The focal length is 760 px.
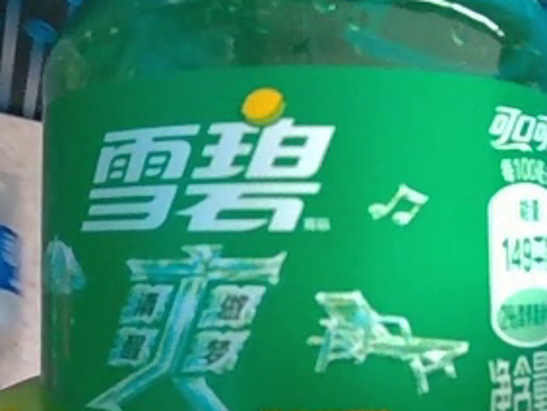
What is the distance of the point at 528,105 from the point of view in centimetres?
6.9

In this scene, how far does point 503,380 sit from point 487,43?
30 millimetres

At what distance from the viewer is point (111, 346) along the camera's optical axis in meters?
0.066

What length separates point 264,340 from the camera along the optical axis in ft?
0.201

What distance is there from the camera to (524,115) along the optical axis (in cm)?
6.9

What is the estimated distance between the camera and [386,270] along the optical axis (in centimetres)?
6.2

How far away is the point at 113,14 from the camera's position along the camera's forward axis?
70 mm

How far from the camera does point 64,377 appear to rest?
0.071m

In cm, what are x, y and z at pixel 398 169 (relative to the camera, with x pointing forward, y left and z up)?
(6.2, -1.0, 0.3)

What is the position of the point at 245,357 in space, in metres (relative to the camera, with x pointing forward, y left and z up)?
(0.062, 0.002, -0.012)

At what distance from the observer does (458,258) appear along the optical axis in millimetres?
64

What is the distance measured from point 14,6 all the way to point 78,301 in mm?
449

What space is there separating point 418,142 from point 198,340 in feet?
0.080

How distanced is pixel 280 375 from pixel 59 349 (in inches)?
0.92

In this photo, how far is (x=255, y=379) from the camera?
0.061 metres

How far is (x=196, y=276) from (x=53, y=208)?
2.0 cm

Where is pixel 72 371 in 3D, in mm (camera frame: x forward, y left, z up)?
(70, 18, -15)
